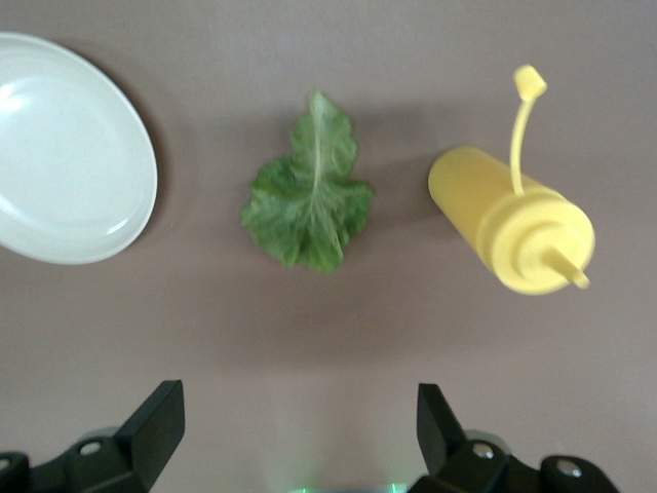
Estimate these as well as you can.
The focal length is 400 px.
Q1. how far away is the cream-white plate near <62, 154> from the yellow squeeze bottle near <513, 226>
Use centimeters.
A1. About 39 cm.

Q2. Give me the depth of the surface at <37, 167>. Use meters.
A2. About 0.37 m.

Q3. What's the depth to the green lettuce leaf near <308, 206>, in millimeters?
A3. About 376 mm.

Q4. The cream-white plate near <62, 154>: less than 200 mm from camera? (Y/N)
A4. N.

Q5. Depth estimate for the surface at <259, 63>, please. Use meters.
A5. About 0.34 m.

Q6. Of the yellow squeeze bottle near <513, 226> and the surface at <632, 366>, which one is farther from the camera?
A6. The surface at <632, 366>.

